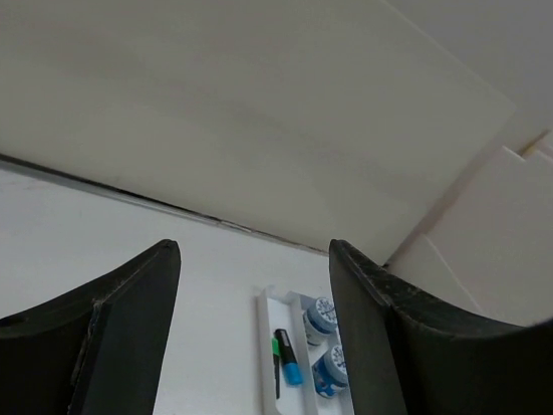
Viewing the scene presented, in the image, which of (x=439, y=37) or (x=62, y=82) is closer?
(x=62, y=82)

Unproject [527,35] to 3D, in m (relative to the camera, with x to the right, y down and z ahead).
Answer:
(0.536, -0.367, 0.837)

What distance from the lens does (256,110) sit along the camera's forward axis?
0.780m

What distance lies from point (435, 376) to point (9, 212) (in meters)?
0.729

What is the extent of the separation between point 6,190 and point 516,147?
3.826 ft

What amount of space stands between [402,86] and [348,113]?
12.6 centimetres

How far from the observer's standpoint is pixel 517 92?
0.927 m

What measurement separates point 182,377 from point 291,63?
1.871 ft

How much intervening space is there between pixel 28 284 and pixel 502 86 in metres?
1.021

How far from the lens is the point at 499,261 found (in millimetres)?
930

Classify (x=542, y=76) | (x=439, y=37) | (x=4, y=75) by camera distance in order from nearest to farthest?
(x=4, y=75) < (x=439, y=37) < (x=542, y=76)

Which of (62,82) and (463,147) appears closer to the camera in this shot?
(62,82)

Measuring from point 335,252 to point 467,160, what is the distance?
1.010m

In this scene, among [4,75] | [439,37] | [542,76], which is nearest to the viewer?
[4,75]

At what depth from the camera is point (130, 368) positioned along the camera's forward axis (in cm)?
9.7

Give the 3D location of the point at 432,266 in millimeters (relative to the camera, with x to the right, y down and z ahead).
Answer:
(427, 162, 1085)

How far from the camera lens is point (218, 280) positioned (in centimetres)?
76.3

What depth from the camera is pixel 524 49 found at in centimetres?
85.7

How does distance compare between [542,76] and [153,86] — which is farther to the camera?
[542,76]

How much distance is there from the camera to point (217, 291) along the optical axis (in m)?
0.738

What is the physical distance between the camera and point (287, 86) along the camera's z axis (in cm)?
76.6

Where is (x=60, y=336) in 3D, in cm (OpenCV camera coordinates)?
(-3.7, 2.2, 6.6)

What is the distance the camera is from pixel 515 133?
1.006 meters
